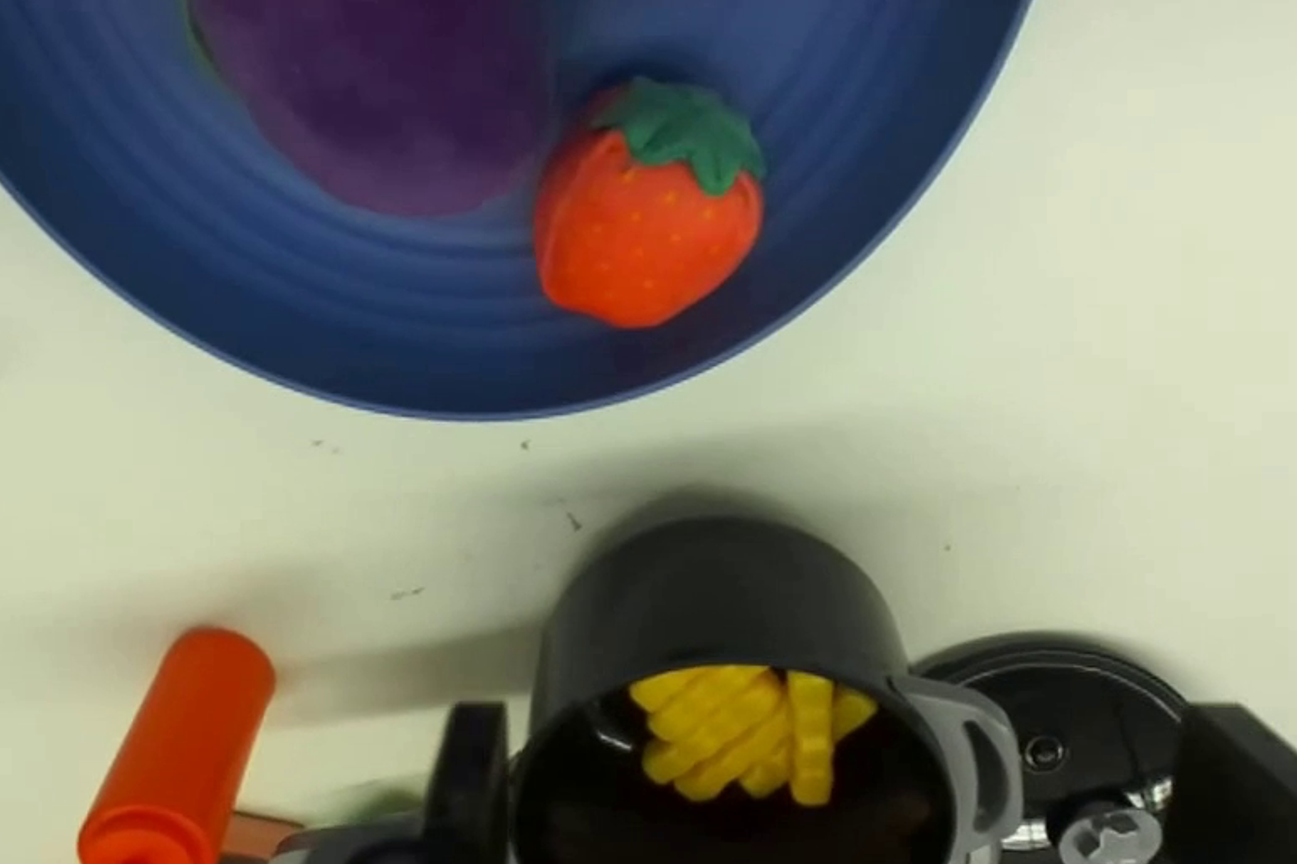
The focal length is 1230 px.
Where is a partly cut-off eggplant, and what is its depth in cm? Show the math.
Location: (407, 101)
Edges: (239, 100), (555, 100)
Apparent size = 555 − 239 = 316 px
True size ≈ 7.7 cm
Distance = focal length × true size ÷ apparent size = 1230 × 7.7 ÷ 316 = 30.0 cm
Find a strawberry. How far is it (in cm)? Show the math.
Location: (651, 219)
Edges: (572, 311), (727, 106)
Apparent size = √((727 − 572)² + (311 − 106)²) = 257 px
True size ≈ 5.7 cm
Distance = focal length × true size ÷ apparent size = 1230 × 5.7 ÷ 257 = 27.3 cm
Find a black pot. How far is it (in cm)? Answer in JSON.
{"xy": [716, 604], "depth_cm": 30.8}
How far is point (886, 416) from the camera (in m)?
0.349
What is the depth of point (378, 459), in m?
0.358
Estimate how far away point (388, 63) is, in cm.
29.4
